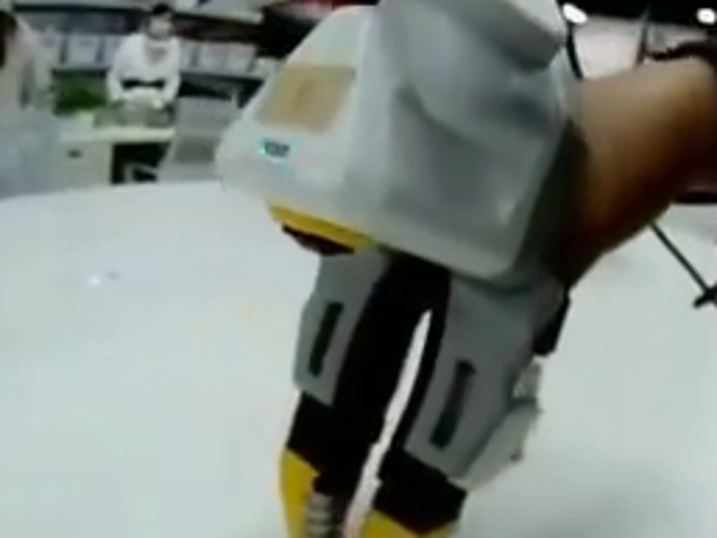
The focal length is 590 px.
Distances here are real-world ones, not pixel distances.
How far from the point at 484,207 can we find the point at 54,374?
1.113 feet

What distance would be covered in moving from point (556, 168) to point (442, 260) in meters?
0.046

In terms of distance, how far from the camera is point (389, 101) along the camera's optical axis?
0.383ft

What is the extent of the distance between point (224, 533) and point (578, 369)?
338 mm

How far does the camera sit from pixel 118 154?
2.777 m

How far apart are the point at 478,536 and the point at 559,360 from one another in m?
0.267

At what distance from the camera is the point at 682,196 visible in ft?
0.604

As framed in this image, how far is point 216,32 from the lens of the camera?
4319 mm

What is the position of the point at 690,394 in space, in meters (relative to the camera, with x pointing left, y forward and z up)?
(-0.282, 0.440, -0.101)

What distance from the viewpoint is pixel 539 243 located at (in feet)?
0.497

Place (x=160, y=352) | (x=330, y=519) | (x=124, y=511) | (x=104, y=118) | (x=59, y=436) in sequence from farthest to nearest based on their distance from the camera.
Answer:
1. (x=104, y=118)
2. (x=160, y=352)
3. (x=59, y=436)
4. (x=124, y=511)
5. (x=330, y=519)

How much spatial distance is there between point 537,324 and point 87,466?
23.6cm

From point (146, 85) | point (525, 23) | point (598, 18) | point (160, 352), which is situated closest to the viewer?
point (525, 23)

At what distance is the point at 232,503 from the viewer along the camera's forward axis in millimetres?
257

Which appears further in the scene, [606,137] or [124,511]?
[124,511]

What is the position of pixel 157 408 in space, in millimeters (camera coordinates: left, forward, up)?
(123, 336, -78)

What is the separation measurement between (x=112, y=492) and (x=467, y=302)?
0.198 m

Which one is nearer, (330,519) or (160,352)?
(330,519)

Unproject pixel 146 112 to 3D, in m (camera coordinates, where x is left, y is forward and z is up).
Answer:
(1.226, 3.164, 0.917)

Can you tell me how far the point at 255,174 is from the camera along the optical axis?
0.129 m

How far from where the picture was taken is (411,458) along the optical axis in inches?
6.79

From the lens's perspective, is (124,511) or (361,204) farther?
(124,511)

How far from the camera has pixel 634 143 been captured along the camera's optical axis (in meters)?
0.162
